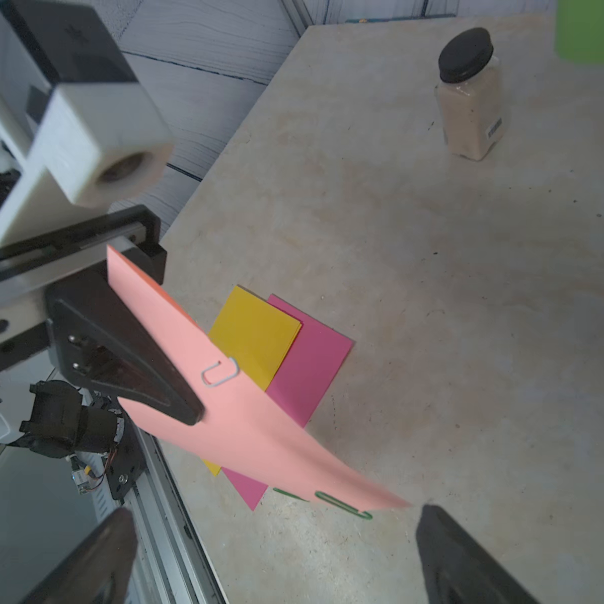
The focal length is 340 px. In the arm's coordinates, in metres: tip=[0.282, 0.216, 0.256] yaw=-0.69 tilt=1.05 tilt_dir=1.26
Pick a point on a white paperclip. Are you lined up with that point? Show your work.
White paperclip: pixel (220, 372)
Where the gripper would land if lowered straight down: (442, 511)
Offset right in the picture: about -0.033 m
Offset up in the picture: about 0.046 m
Picture right, in the arm's axes = (cos(yaw), sin(yaw)) = (cos(-0.69), sin(-0.69)) = (0.771, -0.637)
Picture up, in the arm's axes = (-sin(yaw), cos(yaw)) = (0.637, 0.771)
Move = offset right * picture right + offset up * picture up = -0.033 * (0.771, -0.637) + 0.046 * (0.637, 0.771) = (0.004, 0.056) m
Target = tip + move = (0.282, 0.216) + (0.004, 0.056) = (0.286, 0.272) m
Length of the move = sqrt(0.004^2 + 0.056^2) = 0.056 m
Lined up (within 0.02 m)? 0.056 >= 0.02, so no
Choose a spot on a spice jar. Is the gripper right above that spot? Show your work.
Spice jar: pixel (471, 98)
Where the gripper would land if lowered straight down: (442, 511)
Offset right in the picture: about 0.100 m
Offset up in the picture: about 0.311 m
Picture right, in the arm's axes = (cos(yaw), sin(yaw)) = (cos(-0.69), sin(-0.69)) = (0.771, -0.637)
Picture up, in the arm's axes = (-sin(yaw), cos(yaw)) = (0.637, 0.771)
Move = offset right * picture right + offset up * picture up = 0.100 * (0.771, -0.637) + 0.311 * (0.637, 0.771) = (0.275, 0.176) m
Target = tip + move = (0.282, 0.216) + (0.275, 0.176) = (0.557, 0.392) m
Length of the move = sqrt(0.275^2 + 0.176^2) = 0.326 m
Lined up (within 0.02 m)? 0.326 >= 0.02, so no
